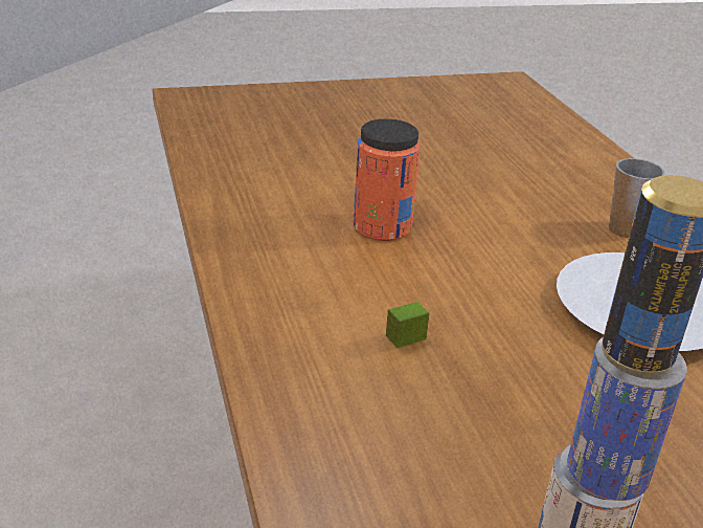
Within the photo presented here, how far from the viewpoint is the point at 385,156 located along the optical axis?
1.110 metres

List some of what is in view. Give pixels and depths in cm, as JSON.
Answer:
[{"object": "cup", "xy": [629, 192], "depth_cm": 118.4}, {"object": "can", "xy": [661, 271], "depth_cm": 54.1}, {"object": "block", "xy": [407, 324], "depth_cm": 96.4}, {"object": "jar", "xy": [386, 179], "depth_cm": 112.8}]

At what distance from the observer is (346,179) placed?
52.87 inches

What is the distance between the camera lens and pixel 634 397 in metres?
0.589

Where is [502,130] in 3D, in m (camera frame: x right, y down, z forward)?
(0.281, -0.248, 1.549)

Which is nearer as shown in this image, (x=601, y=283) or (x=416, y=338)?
(x=416, y=338)

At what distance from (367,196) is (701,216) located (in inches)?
26.27

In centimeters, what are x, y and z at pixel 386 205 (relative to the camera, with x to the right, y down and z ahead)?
(4.8, -8.0, 114.9)

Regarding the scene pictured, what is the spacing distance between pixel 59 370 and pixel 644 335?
2034mm

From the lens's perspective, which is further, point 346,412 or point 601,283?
point 601,283

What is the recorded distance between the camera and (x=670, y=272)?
0.540 m

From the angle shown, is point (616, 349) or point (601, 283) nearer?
point (616, 349)

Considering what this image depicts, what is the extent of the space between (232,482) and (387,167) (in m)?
1.148

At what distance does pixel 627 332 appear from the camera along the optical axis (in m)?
0.576

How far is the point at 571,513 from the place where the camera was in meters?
0.665

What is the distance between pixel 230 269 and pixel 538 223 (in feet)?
1.536

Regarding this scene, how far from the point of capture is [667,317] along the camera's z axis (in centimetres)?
55.8

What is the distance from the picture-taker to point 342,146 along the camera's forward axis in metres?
1.452
